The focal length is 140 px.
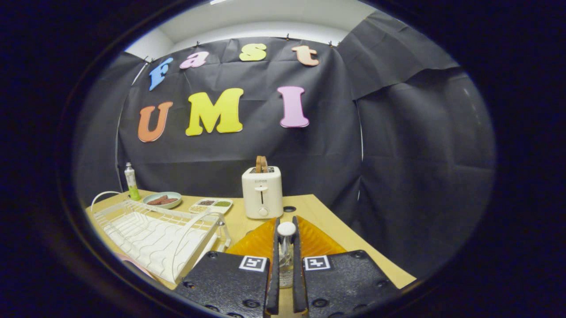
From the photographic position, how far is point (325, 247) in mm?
82

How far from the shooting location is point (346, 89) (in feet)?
2.504

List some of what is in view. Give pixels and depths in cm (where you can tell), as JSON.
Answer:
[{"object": "pale green bowl", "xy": [162, 200]}, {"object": "upright tube", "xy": [131, 180]}, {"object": "divided tray", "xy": [211, 205], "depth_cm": 49.7}]

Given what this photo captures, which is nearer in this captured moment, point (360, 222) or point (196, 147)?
point (196, 147)

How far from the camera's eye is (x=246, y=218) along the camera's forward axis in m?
0.419

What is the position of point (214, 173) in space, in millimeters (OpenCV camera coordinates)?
(-378, 69, 675)

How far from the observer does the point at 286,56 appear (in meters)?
0.728

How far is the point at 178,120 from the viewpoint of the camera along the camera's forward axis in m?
0.616

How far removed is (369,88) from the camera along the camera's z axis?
2.027ft

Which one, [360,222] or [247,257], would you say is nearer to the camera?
[247,257]

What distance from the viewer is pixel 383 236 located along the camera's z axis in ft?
1.740

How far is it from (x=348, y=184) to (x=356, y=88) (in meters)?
0.713

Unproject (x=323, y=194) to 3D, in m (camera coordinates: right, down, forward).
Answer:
(0.207, 0.209, 0.779)

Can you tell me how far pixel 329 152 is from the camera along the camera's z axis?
2.560ft

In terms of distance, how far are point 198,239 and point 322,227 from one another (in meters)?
0.325

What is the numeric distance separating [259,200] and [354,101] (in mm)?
865

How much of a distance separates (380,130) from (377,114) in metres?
0.105

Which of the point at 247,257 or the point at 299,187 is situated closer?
the point at 247,257
